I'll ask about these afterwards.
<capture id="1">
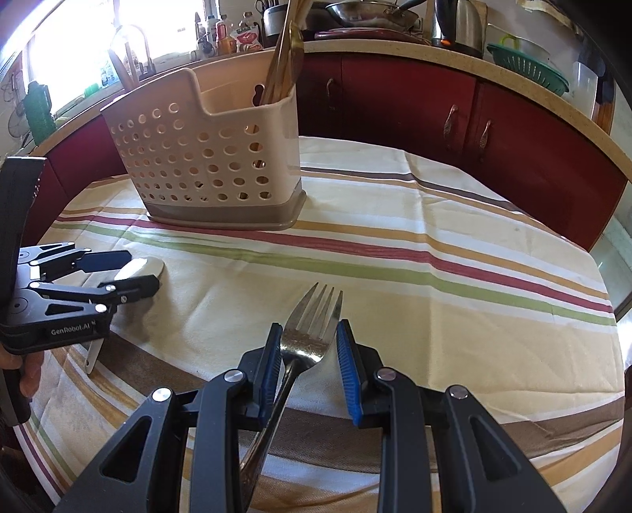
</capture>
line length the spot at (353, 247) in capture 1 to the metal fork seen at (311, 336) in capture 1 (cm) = 8.7
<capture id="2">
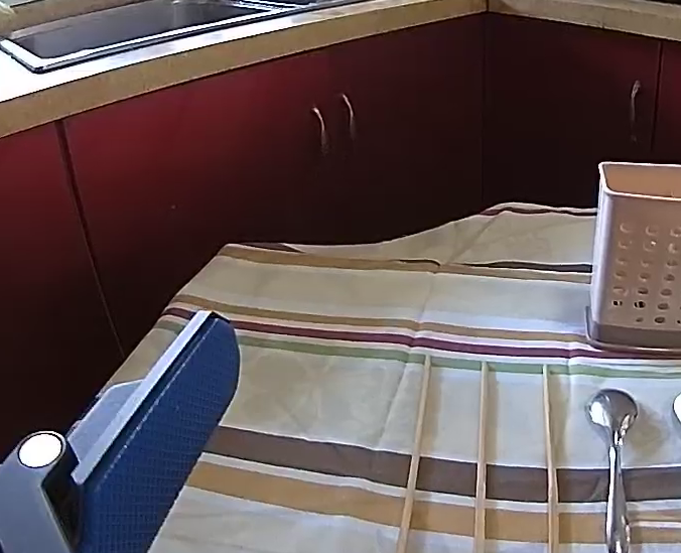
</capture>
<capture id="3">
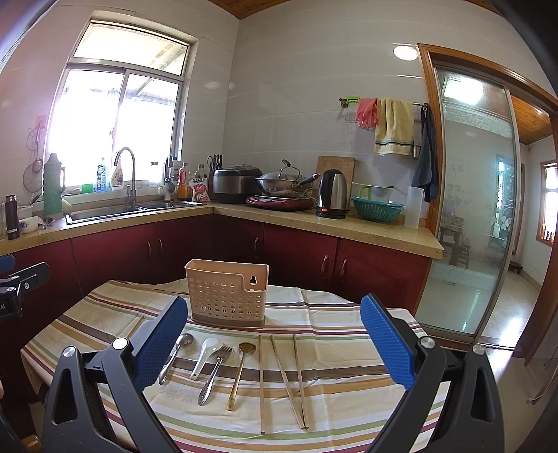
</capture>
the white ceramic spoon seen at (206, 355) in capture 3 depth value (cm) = 35.5
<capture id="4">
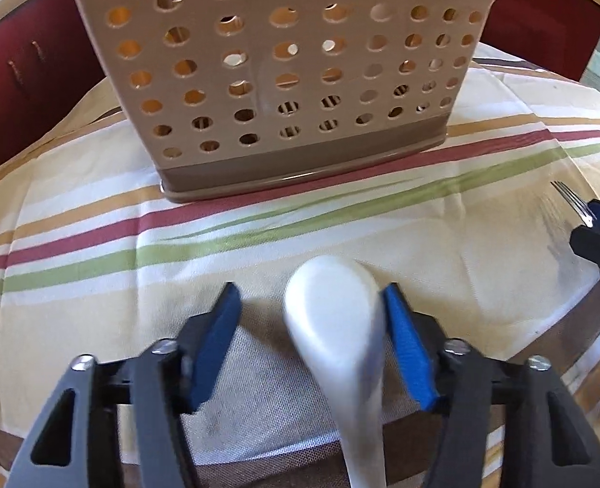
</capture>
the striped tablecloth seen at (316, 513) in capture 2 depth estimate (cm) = 38.4
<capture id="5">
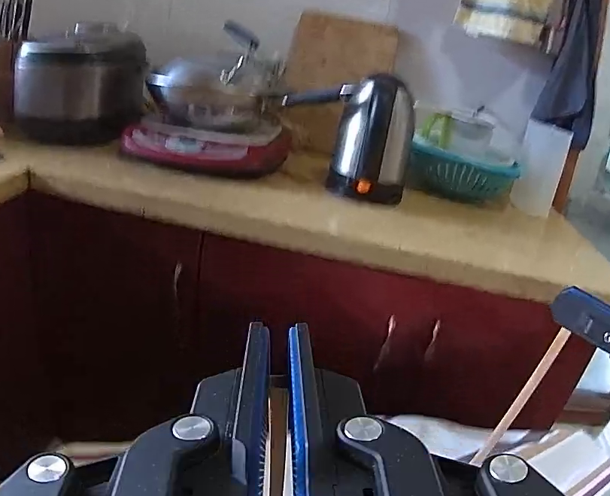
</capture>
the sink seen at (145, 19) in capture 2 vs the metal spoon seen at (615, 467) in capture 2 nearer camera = metal spoon
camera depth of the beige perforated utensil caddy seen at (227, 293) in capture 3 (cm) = 44.4
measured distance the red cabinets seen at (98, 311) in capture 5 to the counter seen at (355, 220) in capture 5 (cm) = 50.2
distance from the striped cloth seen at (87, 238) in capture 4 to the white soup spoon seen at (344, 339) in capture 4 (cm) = 15.0
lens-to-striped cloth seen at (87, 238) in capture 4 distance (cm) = 14.1
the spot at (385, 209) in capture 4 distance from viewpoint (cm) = 14.4
